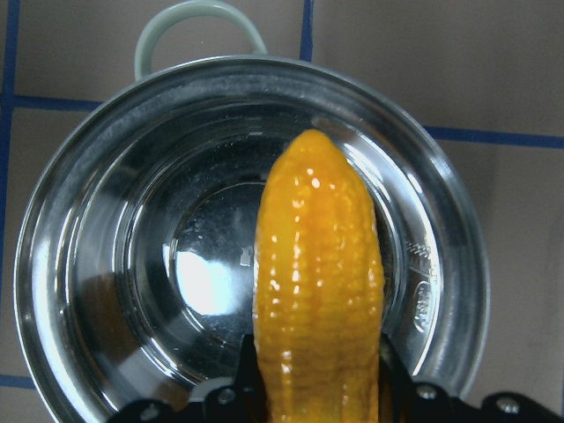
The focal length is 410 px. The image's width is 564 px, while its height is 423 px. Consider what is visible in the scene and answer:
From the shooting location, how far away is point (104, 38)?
33.3cm

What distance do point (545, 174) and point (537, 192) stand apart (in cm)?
1.6

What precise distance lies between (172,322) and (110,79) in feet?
0.67

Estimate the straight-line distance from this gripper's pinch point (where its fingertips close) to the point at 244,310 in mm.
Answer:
150

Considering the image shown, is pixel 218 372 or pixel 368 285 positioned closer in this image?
pixel 368 285

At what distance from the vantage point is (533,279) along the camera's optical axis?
0.33m

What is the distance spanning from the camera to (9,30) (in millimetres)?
335

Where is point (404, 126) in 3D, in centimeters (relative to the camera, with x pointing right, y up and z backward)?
(6.0, 4.2, -20.9)

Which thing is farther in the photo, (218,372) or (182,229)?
(182,229)

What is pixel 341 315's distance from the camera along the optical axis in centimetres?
13.3

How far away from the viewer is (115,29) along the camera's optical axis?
333 millimetres

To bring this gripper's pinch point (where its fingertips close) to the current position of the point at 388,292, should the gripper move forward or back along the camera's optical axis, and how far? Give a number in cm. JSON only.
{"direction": "forward", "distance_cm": 9.2}

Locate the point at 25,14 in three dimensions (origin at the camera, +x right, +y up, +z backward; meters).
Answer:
(-0.216, 0.161, -0.334)

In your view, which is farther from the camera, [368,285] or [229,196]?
[229,196]

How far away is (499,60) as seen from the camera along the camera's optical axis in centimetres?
33.0

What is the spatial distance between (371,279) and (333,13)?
10.42 inches

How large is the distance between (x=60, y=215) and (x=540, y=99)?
0.36 metres

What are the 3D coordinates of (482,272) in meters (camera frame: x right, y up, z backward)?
(0.098, -0.032, -0.205)

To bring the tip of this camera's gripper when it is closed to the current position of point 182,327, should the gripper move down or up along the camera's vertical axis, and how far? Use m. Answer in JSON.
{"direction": "down", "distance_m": 0.024}

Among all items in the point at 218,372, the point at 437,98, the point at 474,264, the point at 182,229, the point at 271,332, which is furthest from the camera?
the point at 437,98

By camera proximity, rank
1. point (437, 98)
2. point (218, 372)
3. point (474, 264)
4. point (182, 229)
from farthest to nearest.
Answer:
point (437, 98), point (182, 229), point (218, 372), point (474, 264)

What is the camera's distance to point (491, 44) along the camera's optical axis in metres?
0.33

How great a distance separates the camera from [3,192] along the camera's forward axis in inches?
13.33

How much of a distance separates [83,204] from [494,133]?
12.10 inches

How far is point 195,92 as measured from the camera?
0.734ft

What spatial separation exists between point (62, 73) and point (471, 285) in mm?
343

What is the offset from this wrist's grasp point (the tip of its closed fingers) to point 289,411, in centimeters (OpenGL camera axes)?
(-1.0, -0.4, 3.0)
